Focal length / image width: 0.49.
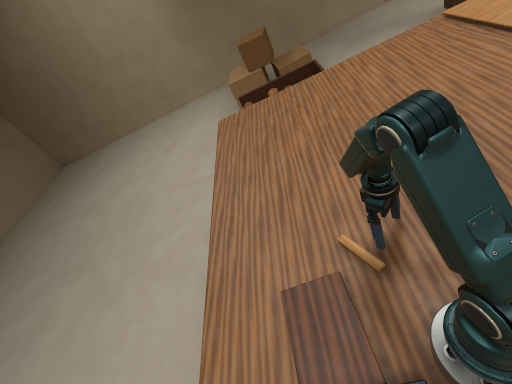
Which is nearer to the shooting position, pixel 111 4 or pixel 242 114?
pixel 242 114

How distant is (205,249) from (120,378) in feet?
2.990

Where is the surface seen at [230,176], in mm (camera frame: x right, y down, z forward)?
(-108, -66, 1108)

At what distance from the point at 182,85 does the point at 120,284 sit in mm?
3711

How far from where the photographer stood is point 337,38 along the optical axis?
3.961 m

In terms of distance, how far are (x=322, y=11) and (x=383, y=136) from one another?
191.88 inches

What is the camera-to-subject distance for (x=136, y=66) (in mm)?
4453

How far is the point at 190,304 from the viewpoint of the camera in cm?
171.6

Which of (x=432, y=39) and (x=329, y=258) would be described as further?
(x=432, y=39)

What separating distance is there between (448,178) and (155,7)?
4.929 meters

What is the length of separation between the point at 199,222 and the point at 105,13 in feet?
12.615

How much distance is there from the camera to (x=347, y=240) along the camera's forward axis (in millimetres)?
641

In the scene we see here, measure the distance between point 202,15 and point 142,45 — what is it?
3.598ft

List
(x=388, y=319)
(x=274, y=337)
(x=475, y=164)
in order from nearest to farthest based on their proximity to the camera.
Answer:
(x=475, y=164)
(x=388, y=319)
(x=274, y=337)

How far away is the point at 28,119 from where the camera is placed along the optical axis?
16.046 feet

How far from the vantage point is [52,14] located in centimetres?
391.2

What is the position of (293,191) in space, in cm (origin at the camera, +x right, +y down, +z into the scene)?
(12.6, -0.2, 87.9)

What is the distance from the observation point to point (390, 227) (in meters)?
0.643

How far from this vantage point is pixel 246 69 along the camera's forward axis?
3.517 metres

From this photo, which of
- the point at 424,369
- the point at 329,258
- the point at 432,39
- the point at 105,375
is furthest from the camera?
the point at 105,375

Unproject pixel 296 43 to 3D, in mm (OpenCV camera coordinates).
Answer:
(684, -2508, 4415)

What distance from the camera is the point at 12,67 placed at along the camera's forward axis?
14.175 ft

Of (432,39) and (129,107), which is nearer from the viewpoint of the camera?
(432,39)
